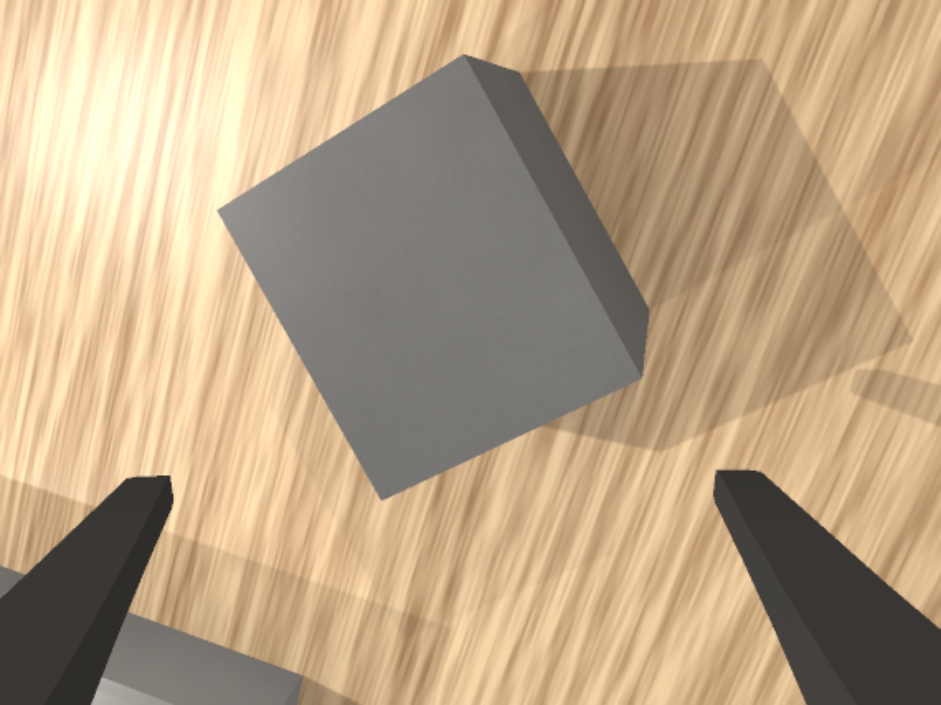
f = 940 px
> sideways + vertical offset from gripper axis to the block at pixel (443, 274)
Give it in cm.
right 0.1 / up 1.1
> Are my finger tips less than 20 centimetres off from the spot at (631, 316)? True or false?
True
> Is the robot's tool lined up with the spot at (656, 261), allowing 3 centimetres of error? True or false?
False
> The block at pixel (443, 274): how far in front of the fingers, along the direction the hand points (cm)? Number only.
5.7
> Distance from the jaw tips to the spot at (791, 271) along the approach axis (cm)? Number only.
10.4
> Side of the spot at (791, 271) with respect to the end effector: left or right?
right
> how far in front of the tool tip is the spot at (656, 261), along the approach
Give it in cm. Number only.
11.1
